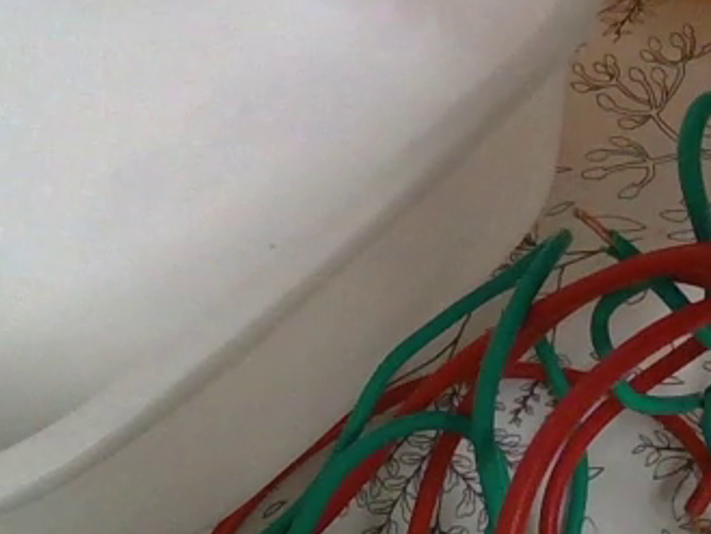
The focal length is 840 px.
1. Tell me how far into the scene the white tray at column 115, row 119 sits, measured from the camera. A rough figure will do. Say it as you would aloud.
twenty-two centimetres
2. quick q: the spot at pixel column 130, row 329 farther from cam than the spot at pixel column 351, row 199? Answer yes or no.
yes
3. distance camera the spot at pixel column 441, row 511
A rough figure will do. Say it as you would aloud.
fifteen centimetres
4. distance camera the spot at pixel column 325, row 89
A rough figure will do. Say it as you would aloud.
twenty-one centimetres
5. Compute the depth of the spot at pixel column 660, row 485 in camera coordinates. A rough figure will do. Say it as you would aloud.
fourteen centimetres
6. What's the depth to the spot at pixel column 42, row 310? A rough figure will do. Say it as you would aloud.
nineteen centimetres
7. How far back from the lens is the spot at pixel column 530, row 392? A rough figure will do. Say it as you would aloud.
sixteen centimetres
